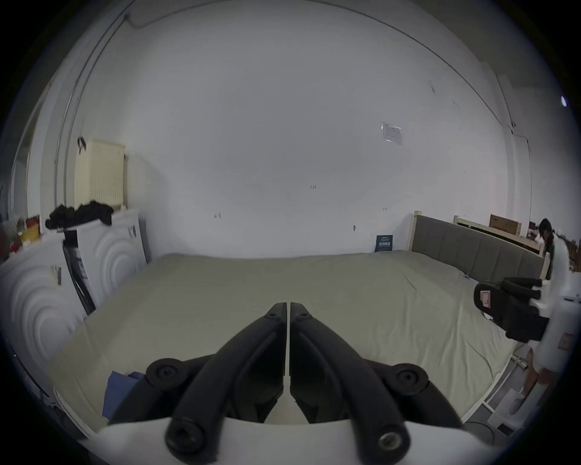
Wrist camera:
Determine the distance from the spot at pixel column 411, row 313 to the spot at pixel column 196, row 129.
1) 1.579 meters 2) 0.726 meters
1)

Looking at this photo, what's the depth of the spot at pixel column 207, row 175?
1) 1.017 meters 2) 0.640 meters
1)

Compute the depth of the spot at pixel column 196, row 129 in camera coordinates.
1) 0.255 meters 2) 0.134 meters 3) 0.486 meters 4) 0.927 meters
4)

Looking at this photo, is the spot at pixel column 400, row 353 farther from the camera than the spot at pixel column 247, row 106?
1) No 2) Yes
1)

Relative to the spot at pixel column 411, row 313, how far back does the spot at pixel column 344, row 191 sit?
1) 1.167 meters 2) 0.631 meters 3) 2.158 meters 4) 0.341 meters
2)

